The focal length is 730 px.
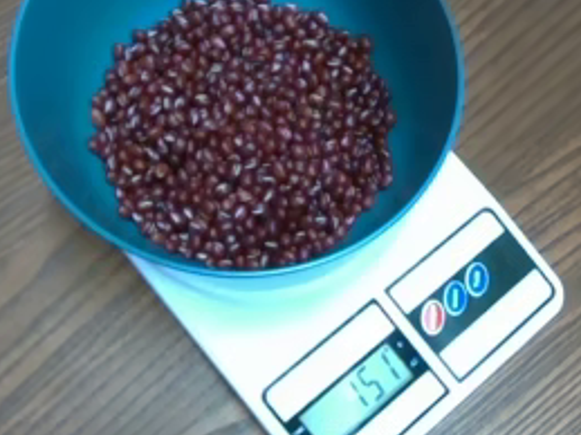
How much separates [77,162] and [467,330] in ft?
0.607

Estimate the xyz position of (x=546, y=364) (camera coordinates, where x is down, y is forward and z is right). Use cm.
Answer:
(7.2, 34.3, 12.6)

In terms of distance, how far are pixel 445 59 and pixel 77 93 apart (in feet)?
0.499

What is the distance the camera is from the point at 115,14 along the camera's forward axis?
1.069 ft

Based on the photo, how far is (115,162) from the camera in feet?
1.036

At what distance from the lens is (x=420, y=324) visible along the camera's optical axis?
0.331 metres

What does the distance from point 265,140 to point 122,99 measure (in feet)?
0.207

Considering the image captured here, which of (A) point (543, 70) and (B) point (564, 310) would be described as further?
(A) point (543, 70)

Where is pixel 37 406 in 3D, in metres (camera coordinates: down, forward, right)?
(0.085, 0.336, -0.111)

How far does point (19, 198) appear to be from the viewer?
0.368 meters

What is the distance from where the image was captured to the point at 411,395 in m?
0.323

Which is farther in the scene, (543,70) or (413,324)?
(543,70)

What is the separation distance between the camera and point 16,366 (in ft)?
1.121

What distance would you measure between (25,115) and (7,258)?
109 millimetres

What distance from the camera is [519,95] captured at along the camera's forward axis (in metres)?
0.391

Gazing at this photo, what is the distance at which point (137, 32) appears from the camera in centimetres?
33.6

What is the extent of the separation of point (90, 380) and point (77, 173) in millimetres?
98

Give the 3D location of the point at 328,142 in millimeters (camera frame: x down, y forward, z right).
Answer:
(-33, 324, 18)

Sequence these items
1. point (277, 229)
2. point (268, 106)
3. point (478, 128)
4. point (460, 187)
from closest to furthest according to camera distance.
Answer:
point (277, 229), point (268, 106), point (460, 187), point (478, 128)

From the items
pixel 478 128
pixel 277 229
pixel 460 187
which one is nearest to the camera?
pixel 277 229

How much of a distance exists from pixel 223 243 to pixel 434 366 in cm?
11.2

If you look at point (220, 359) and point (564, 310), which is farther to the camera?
point (564, 310)

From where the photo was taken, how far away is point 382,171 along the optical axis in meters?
0.322
